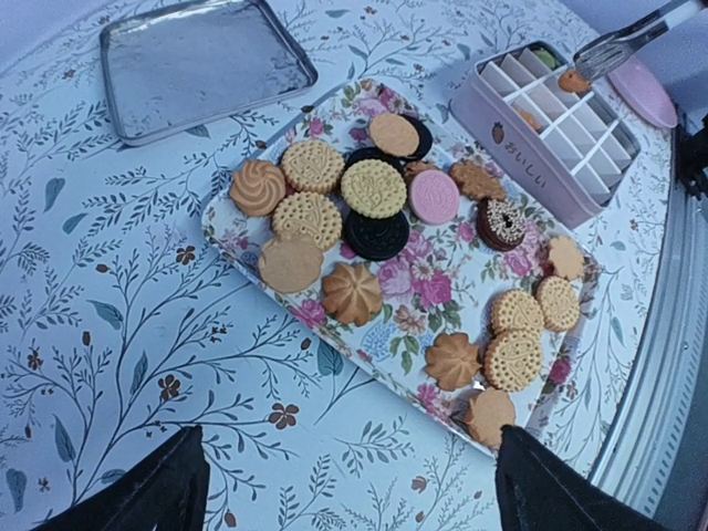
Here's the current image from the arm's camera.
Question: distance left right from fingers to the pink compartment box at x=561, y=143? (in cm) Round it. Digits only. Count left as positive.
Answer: -20

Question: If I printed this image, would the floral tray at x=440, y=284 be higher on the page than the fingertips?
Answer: yes

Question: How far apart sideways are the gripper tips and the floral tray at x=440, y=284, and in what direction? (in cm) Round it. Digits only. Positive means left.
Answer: -7

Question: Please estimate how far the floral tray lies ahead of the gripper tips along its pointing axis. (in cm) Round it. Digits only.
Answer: 18

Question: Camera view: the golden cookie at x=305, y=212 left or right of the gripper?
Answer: left

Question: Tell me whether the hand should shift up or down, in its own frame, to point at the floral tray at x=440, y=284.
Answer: down

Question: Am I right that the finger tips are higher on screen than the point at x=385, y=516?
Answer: yes

